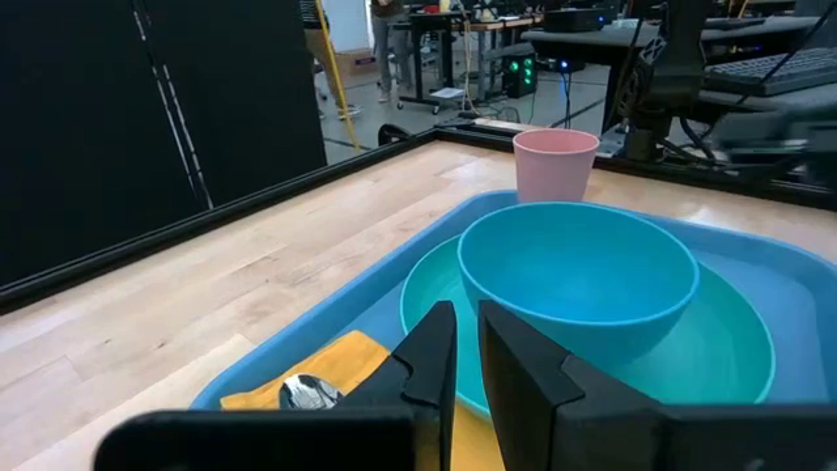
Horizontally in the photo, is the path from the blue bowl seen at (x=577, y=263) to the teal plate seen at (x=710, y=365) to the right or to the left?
right
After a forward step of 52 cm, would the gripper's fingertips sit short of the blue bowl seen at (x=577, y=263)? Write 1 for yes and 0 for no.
0
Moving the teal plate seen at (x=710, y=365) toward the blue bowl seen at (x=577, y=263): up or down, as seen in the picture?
up
